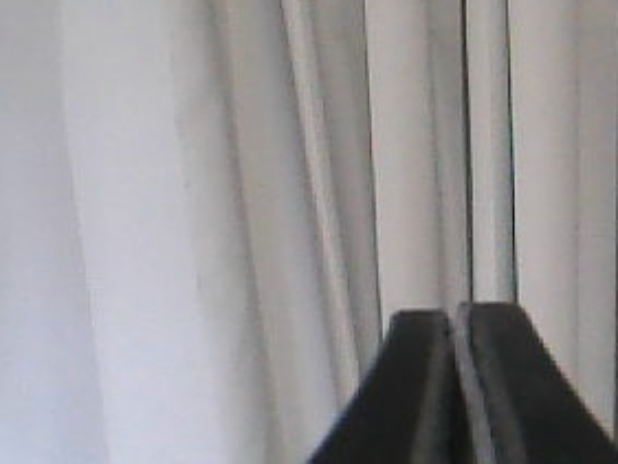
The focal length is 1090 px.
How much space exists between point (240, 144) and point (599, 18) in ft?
1.142

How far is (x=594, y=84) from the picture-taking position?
97.1 centimetres

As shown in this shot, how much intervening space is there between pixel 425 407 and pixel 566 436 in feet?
0.039

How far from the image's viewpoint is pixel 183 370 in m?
1.050

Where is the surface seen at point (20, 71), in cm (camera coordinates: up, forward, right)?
(14.3, 99.2, -25.1)

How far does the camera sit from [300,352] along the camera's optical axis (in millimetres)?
1116

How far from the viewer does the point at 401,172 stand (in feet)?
3.372

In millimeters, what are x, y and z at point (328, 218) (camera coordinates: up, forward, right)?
(13, 1056, 20)

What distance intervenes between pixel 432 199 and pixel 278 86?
183mm

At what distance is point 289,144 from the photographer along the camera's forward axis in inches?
41.18

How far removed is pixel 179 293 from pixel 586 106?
1.345 ft

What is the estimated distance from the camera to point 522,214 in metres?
0.999

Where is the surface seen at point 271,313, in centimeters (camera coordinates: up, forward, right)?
(-7.8, 107.7, -3.4)

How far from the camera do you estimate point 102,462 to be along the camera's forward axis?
1114 mm

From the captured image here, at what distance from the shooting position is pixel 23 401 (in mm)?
1077

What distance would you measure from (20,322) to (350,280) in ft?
1.004

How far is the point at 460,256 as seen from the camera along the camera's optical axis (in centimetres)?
109.6

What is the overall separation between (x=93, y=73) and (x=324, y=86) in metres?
0.204
